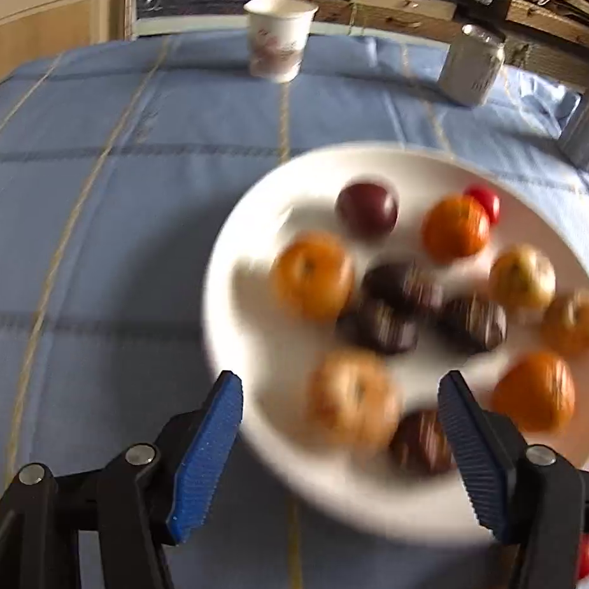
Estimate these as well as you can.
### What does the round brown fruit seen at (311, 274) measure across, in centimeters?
4.0 centimetres

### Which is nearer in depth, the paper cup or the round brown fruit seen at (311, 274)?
the round brown fruit

